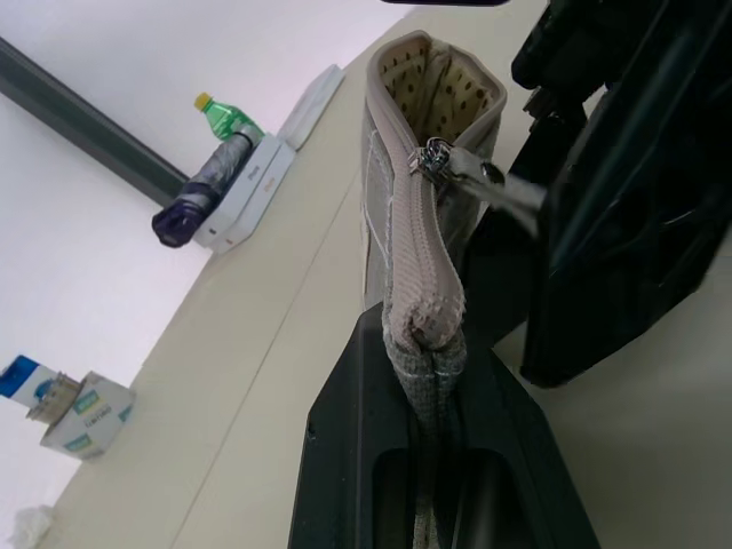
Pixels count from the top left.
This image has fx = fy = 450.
Q: whether the surface at (x=223, y=483) is farther from the viewer than the surface at (x=309, y=428)
Yes or no?
A: yes
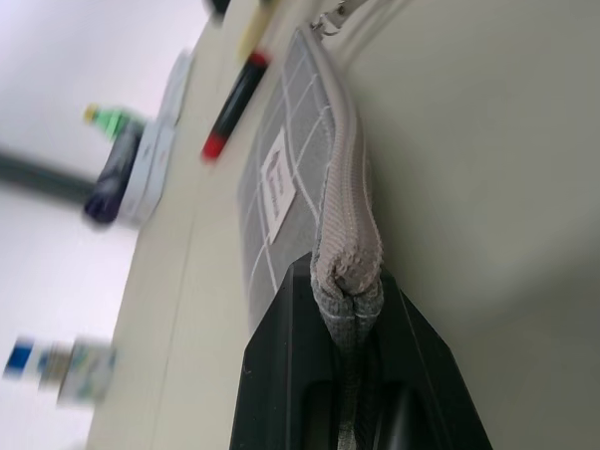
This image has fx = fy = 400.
Q: whether the surface at (x=340, y=215) is farther from the viewer than the surface at (x=292, y=118)
Yes or no?
A: no
